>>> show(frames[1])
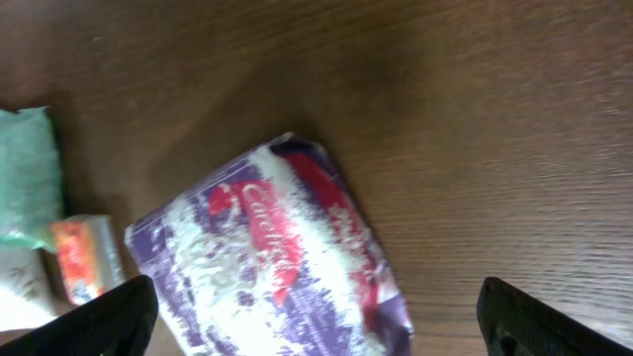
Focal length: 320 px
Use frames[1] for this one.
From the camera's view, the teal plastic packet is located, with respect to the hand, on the left.
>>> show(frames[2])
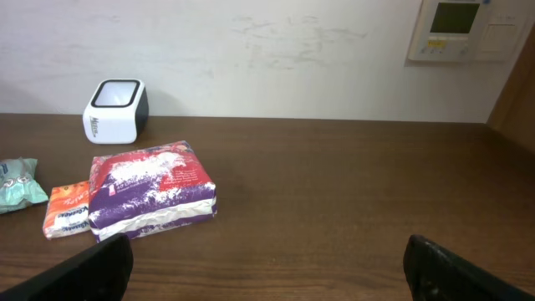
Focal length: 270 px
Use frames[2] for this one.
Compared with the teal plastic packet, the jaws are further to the right in the image.
